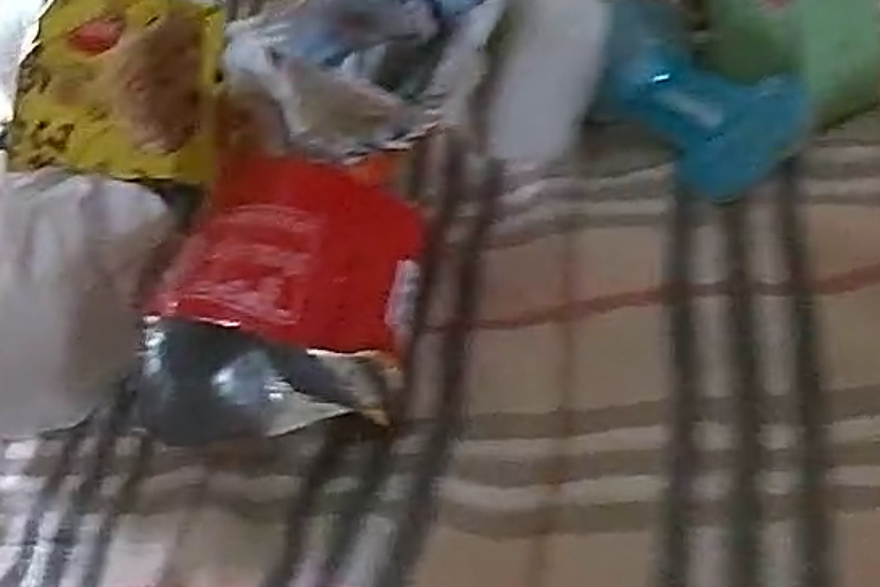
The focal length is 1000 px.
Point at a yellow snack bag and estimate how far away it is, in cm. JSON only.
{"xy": [120, 71], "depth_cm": 21.9}
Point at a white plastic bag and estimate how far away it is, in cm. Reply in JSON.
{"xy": [57, 253], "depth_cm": 23.8}
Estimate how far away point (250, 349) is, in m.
0.216
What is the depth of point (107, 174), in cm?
22.7
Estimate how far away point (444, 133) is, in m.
0.283
